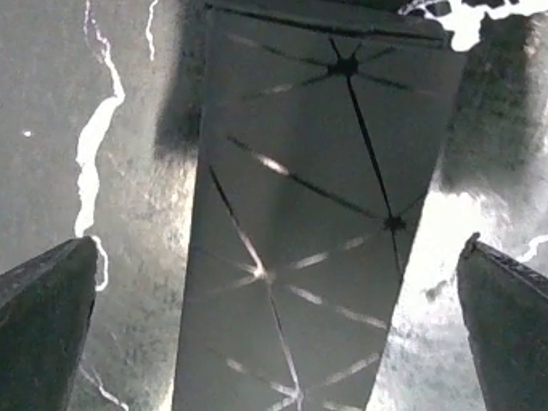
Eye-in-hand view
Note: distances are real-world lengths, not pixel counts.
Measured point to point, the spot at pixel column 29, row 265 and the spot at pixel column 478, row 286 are 93 mm apart.
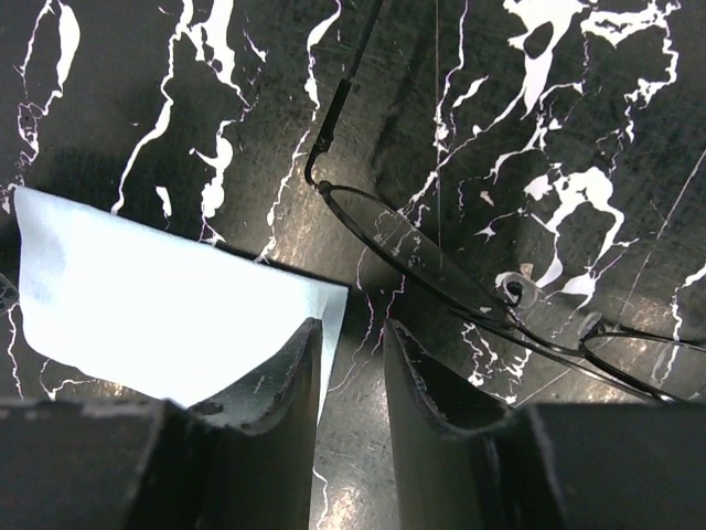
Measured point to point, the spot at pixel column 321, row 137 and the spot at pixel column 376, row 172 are 22 mm apart.
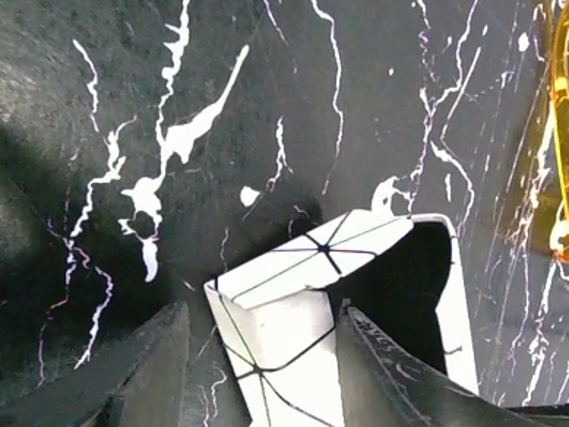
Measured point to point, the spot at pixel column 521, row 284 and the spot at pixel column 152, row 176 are 197 mm apart.
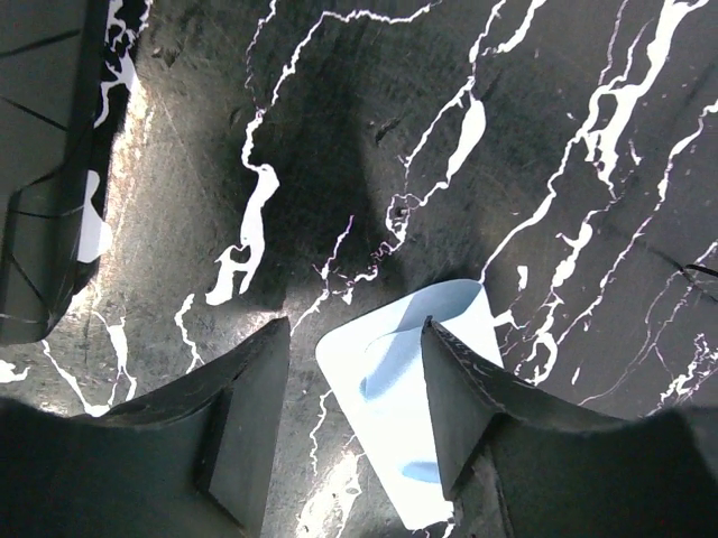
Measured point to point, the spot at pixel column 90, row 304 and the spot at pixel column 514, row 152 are 154 mm apart.
